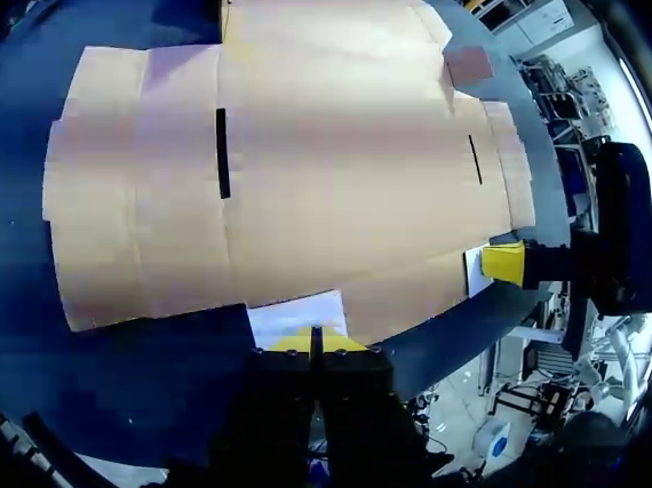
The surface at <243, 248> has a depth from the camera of 3.9 in.
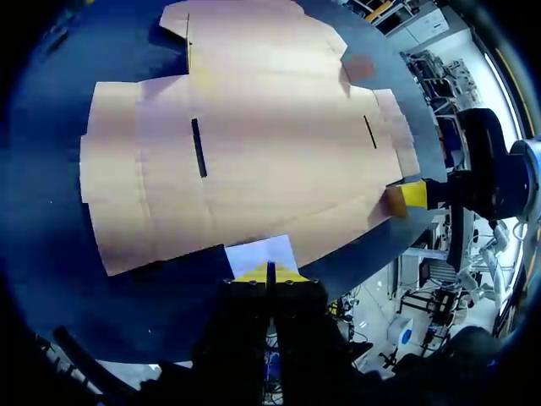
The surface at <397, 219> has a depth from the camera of 7.8 in.
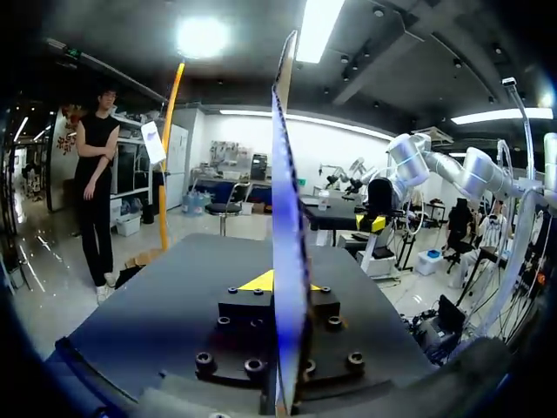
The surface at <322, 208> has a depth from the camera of 60.3 in.
